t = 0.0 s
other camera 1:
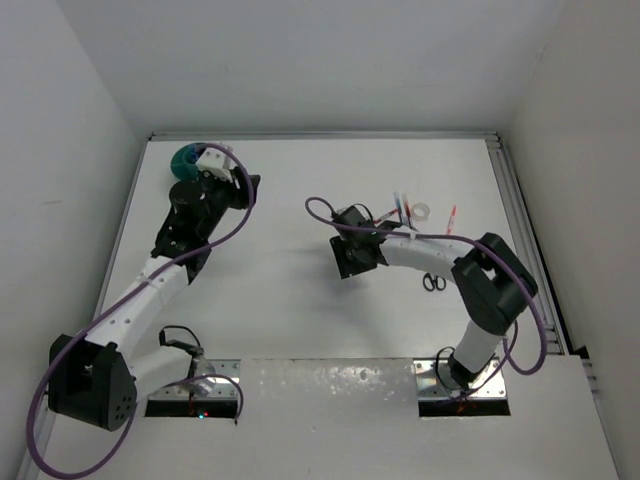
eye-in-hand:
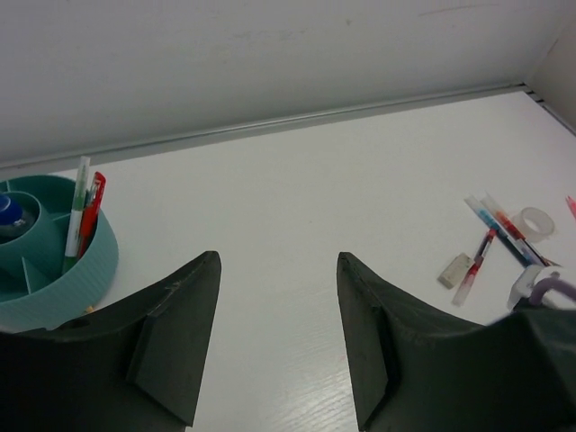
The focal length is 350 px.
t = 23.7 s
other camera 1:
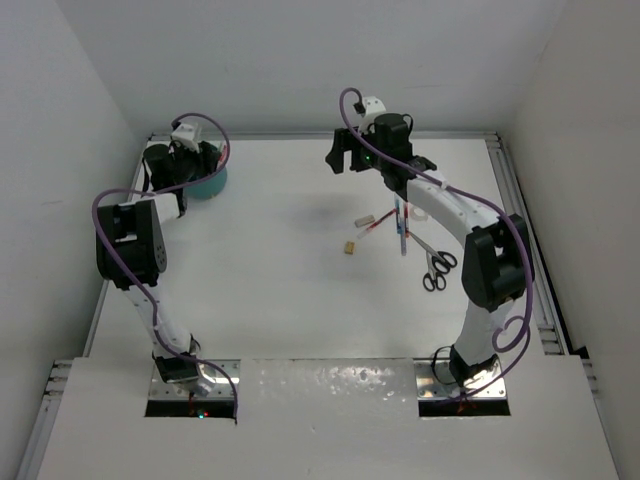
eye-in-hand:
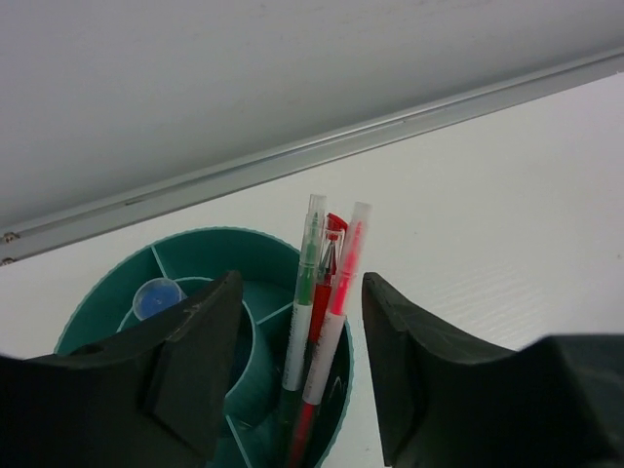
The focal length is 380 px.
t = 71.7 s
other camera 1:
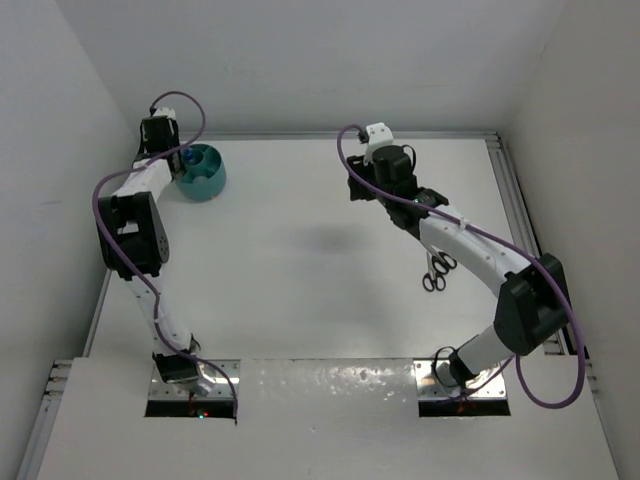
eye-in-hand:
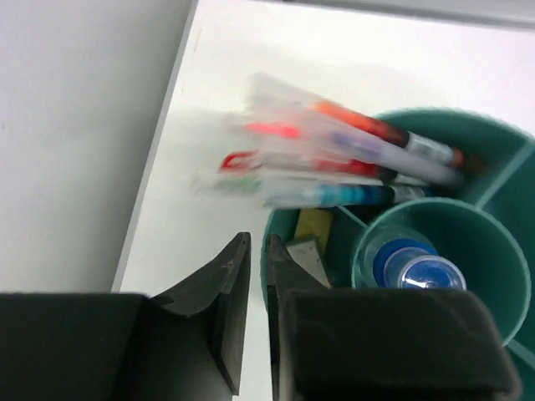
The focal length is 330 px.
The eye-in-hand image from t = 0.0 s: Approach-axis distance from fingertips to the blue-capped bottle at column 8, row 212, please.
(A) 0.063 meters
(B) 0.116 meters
B

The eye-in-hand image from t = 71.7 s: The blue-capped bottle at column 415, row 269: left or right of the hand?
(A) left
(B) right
B

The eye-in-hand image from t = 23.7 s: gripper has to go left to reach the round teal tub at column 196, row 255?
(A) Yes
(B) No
A

